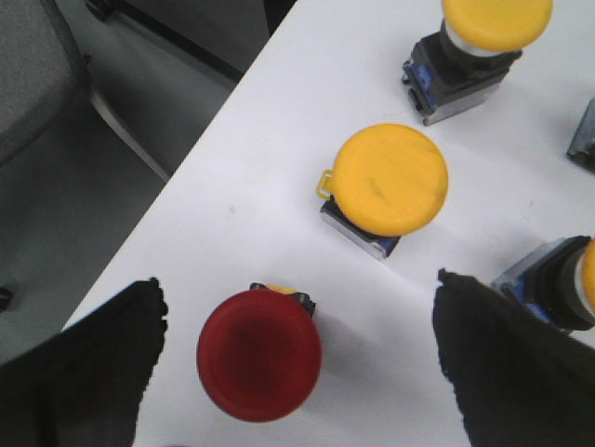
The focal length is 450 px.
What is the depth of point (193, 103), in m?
1.052
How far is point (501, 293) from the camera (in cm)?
20.0
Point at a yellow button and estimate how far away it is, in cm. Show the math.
Location: (493, 25)
Opposite edges: (450, 26), (546, 26)
Apparent size = 546 - 450 = 96 px
Real size ~ 3.2 cm
Distance = focal length * real size / apparent size = 450 * 3.2 / 96 = 15.0 cm
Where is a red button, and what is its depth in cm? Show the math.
Location: (258, 351)
Opposite edges: (197, 355), (321, 355)
Apparent size = 321 - 197 = 124 px
Real size ~ 3.8 cm
Distance = focal length * real size / apparent size = 450 * 3.8 / 124 = 13.8 cm
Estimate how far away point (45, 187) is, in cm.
102.4
